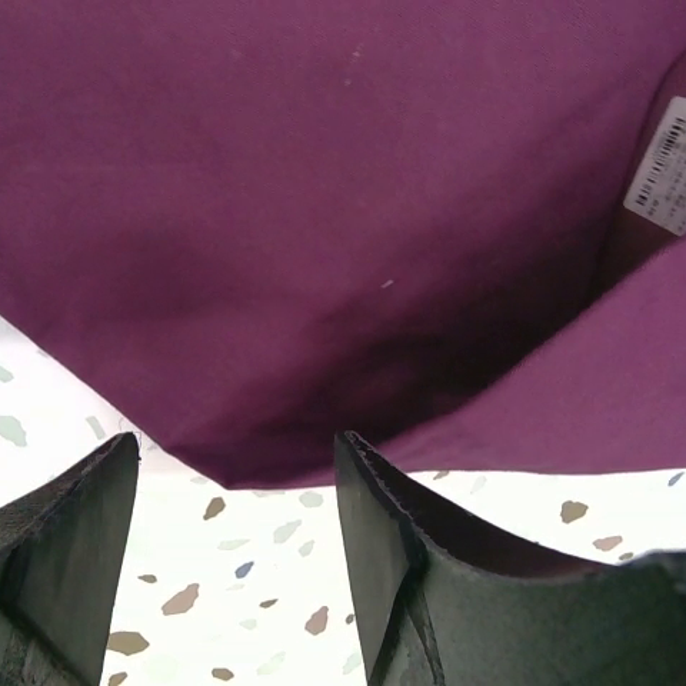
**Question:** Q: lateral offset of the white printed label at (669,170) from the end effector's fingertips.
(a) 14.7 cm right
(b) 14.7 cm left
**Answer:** a

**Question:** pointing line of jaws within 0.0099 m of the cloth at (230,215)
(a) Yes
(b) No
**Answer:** b

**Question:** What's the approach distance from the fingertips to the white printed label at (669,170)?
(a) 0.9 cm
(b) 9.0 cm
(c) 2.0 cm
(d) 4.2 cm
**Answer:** b

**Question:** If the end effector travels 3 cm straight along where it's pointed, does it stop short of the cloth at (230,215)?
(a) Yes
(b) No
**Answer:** a

